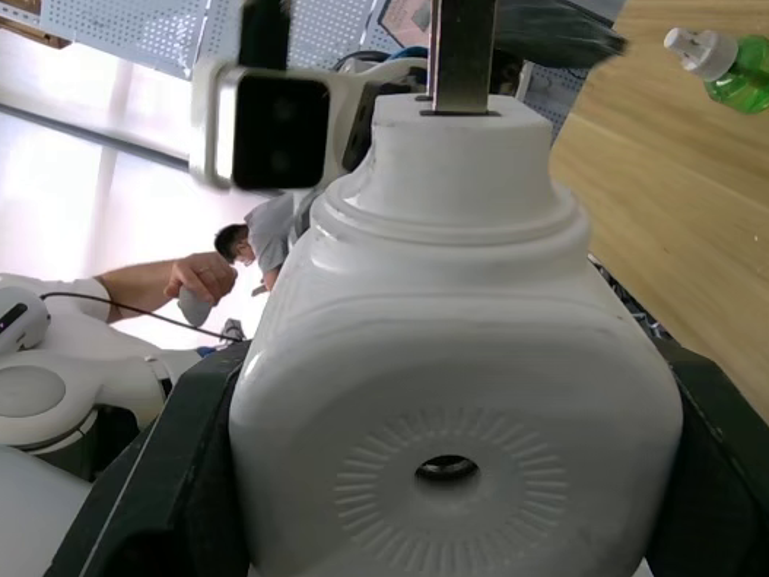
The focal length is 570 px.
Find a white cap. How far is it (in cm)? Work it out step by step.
Pixel: (709, 53)
Edge pixels: (667, 34), (730, 65)
Apparent span = sqrt((730 - 667)^2 + (65 - 34)^2) = 70 px
Real span ≈ 4.7 cm
Depth = focal length * real span / apparent span = 570 * 4.7 / 70 = 38.3 cm
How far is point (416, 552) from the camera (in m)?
0.078
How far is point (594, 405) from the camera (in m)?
0.066
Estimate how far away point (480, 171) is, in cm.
6.6
